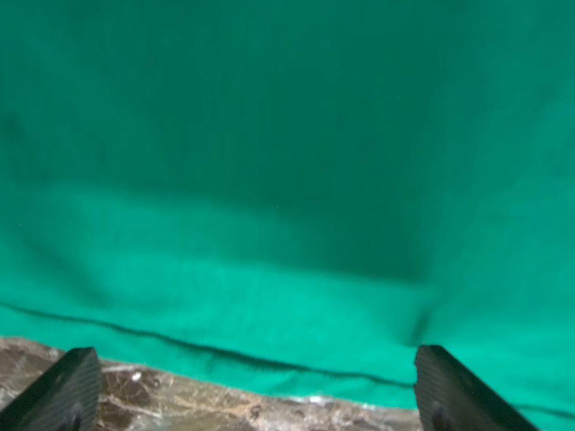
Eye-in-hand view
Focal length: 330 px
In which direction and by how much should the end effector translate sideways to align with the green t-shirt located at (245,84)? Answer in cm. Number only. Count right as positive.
-0.2

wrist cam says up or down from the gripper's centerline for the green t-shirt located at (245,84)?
up

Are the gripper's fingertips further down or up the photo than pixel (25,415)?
up

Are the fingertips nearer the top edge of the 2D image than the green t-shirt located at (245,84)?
no

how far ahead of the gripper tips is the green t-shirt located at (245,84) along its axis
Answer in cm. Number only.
0.6

